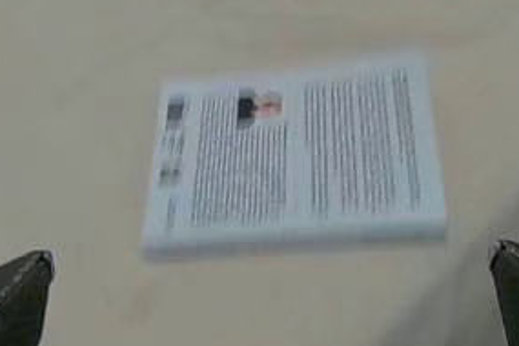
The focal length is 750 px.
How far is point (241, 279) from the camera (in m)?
0.483
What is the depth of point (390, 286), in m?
0.461
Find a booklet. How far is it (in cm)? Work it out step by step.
Location: (295, 155)
Edges: (154, 161), (435, 144)
Span in pixels = sqrt((435 - 154)^2 + (161 - 144)^2) = 282 px
Actual span: about 19.8 cm
Depth = focal length * actual span / span in pixels = 750 * 19.8 / 282 = 52.7 cm
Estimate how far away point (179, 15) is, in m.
0.703
